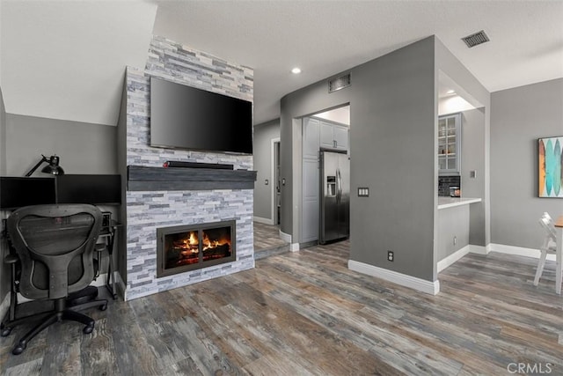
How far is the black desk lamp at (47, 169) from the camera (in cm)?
263.7
